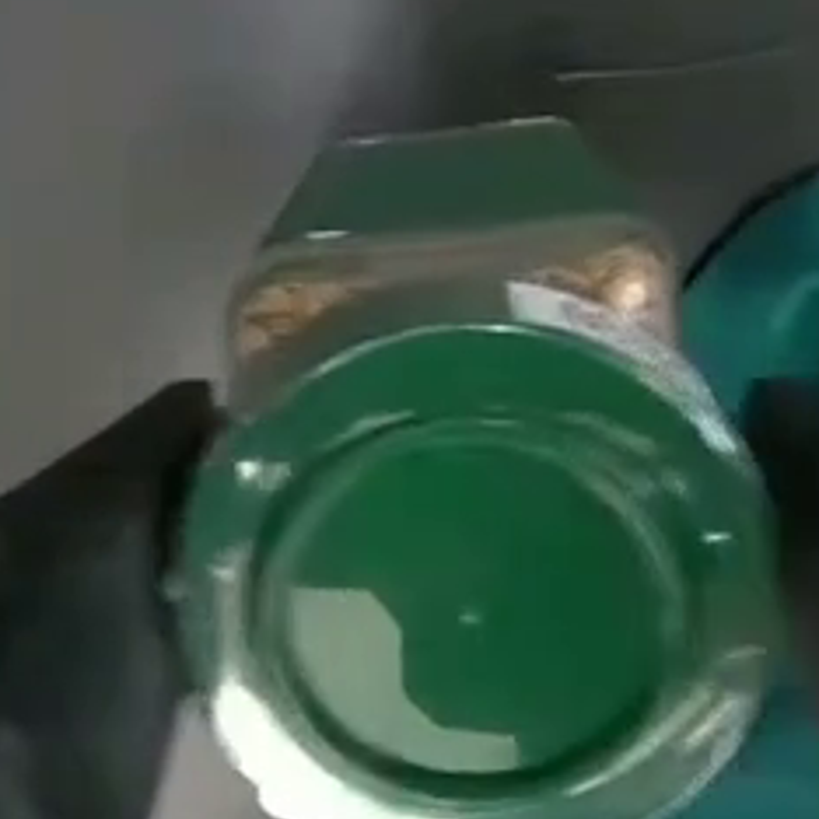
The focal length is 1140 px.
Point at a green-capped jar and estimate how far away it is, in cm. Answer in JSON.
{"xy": [477, 561], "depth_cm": 8.1}
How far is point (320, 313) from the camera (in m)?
0.10
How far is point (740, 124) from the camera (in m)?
0.18
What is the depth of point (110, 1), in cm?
18.3
